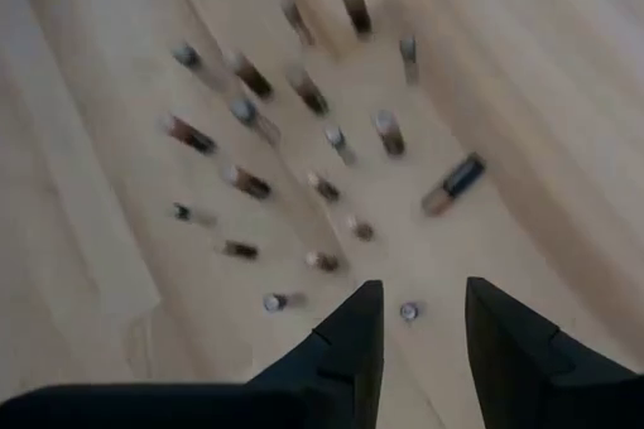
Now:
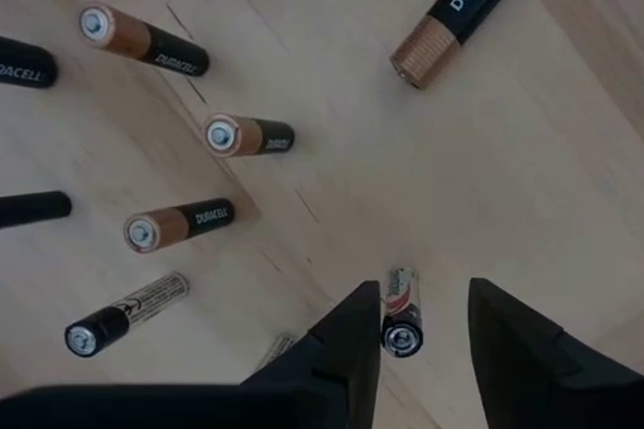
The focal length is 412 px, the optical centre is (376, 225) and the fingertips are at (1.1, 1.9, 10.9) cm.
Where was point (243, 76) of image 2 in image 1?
[353, 202]
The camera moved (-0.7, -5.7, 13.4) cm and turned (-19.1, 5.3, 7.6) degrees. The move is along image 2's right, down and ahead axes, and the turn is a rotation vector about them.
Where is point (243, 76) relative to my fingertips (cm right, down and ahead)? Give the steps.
Same point in image 1: (353, 202)
Lens distortion: small
Corrected for the turn = (353, 202) rotated by (19.1, -5.3, -7.6) degrees = (298, 62)
Shift in x = 298 - 243 = 55 px
Pixels from centre = 298 - 376 = -78 px
Depth = (focal length · move right - pixels from centre · move ahead) / shift = (412 · (-0.7) - (-78) · 13.4) / 55 = (-288.4 - (-1045.2)) / 55 = 756.8 / 55 = 13.8 cm
Right of the camera = (x - centre x) · depth / focal length = (243 - 376) · 13.8 / 412 = -4.5 cm
Down from the camera = (y - centre y) · depth / focal length = (76 - 225) · 13.8 / 412 = -5.0 cm
From the fingertips = (right, down, depth) - fingertips = (-4.5, -5.0, 13.8) - (1.1, 1.9, 10.9) = (-5.6, -6.9, 2.9) cm
Between the fingers? no
